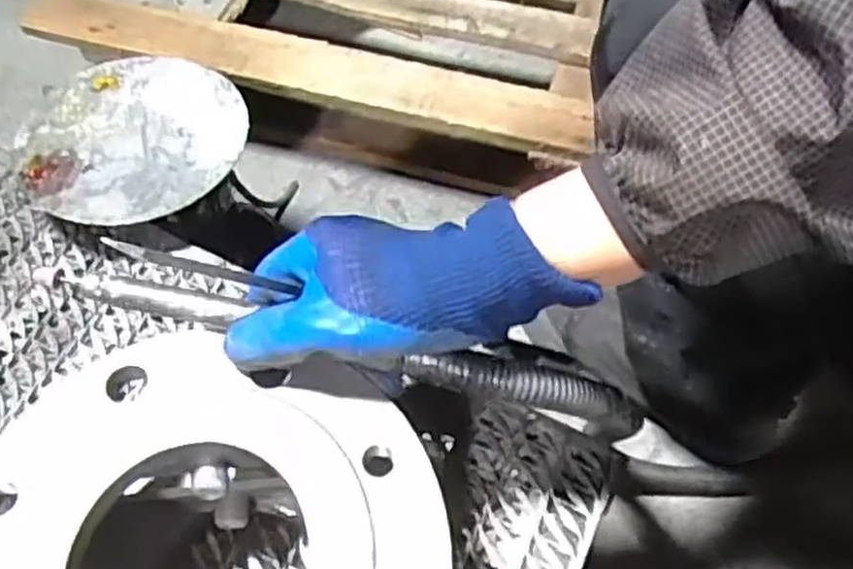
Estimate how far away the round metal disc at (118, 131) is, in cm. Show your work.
Endpoints: (14, 140), (247, 140)
Actual span: about 17.2 cm
Span in pixels = 247 - 14 = 233 px
Focal length: about 770 px
Distance from the camera = focal length * actual span / span in pixels = 770 * 17.2 / 233 = 56.8 cm
